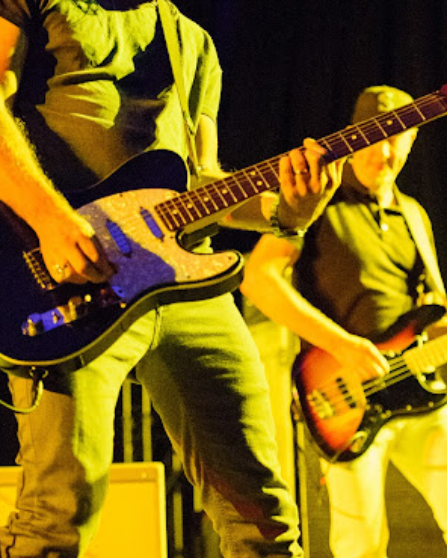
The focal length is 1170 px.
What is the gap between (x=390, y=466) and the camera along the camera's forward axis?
4914 mm

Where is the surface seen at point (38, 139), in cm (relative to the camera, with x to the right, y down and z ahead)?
(-40, -30, 253)

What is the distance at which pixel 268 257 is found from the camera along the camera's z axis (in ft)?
14.2

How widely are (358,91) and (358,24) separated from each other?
38 cm

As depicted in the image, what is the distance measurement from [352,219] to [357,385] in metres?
0.66

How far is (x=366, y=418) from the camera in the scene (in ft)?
13.2

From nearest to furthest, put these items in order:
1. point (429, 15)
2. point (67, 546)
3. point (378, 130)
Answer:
point (67, 546)
point (378, 130)
point (429, 15)

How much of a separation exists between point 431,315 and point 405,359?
0.19 m

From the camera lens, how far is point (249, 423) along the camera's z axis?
97.8 inches

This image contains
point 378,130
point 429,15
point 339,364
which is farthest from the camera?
point 429,15

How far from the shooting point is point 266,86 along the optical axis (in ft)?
21.2

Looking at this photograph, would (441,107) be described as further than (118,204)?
Yes

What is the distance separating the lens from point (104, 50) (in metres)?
2.56

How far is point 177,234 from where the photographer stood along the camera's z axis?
250cm

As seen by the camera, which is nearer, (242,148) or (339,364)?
(339,364)

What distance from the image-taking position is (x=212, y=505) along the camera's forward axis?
8.11 ft

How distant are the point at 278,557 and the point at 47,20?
4.05 ft

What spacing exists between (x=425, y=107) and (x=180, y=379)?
966 millimetres

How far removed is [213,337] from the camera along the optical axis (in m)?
2.51

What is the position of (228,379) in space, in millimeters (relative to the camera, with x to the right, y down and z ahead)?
(11, 214, 2483)

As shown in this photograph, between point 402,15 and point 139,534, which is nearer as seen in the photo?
point 139,534

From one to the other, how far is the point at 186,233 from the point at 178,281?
0.45 feet

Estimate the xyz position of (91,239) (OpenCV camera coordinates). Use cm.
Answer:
(-26, -8, 233)
